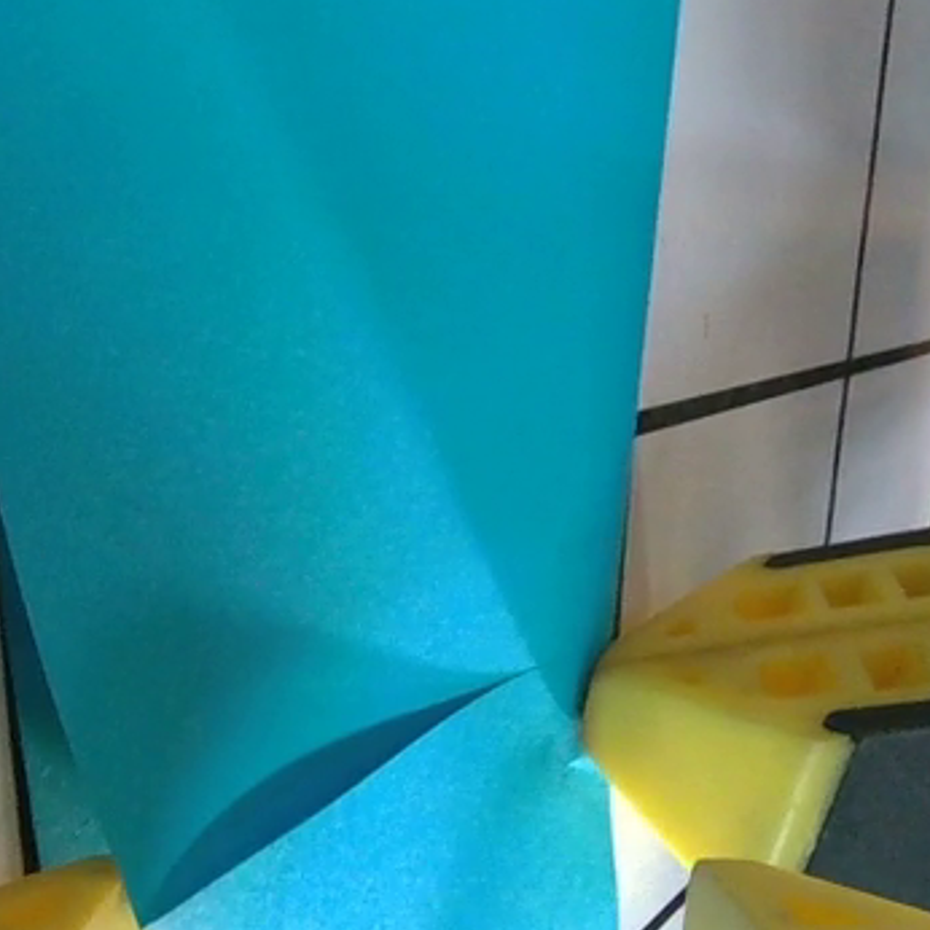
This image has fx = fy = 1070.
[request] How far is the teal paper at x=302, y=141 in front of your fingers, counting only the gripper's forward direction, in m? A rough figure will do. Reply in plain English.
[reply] Counting only the direction the gripper points, the teal paper at x=302, y=141 is ahead of the jaw tips by 0.03 metres.
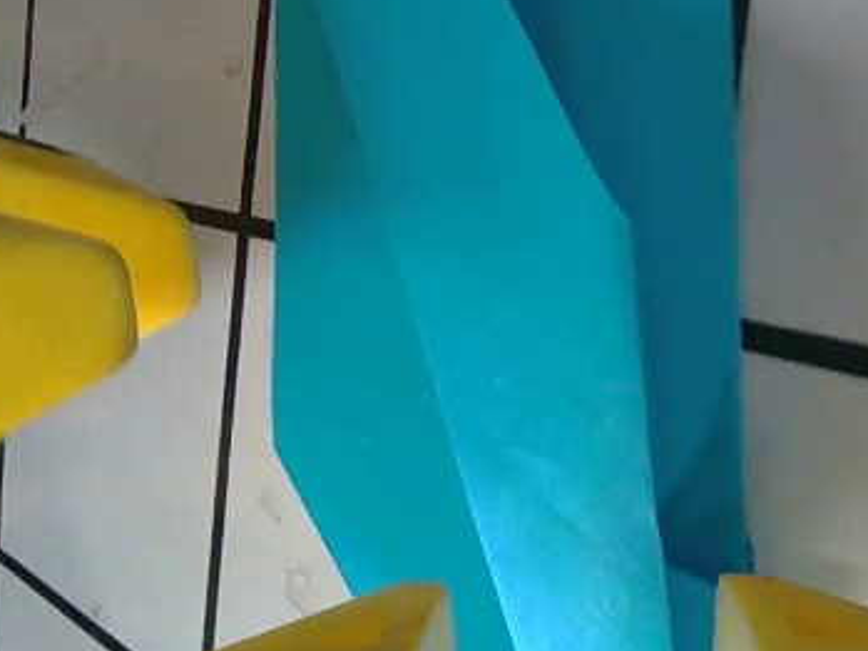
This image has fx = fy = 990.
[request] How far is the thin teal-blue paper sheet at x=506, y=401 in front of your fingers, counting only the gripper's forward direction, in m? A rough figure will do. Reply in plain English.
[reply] Counting only the direction the gripper points, the thin teal-blue paper sheet at x=506, y=401 is ahead of the jaw tips by 0.04 metres.
